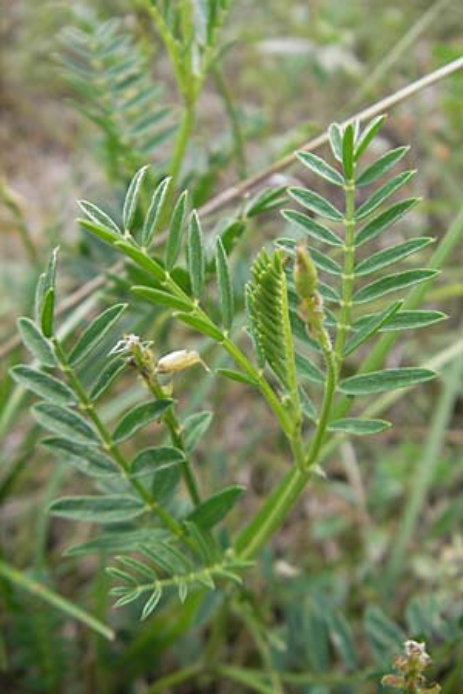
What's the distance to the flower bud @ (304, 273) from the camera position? 251 millimetres
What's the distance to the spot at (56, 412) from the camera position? 298 millimetres
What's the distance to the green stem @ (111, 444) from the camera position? 298 millimetres
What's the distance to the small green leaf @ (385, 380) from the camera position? 281 millimetres
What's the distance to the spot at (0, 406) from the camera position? 388 millimetres
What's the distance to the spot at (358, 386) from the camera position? 284 millimetres
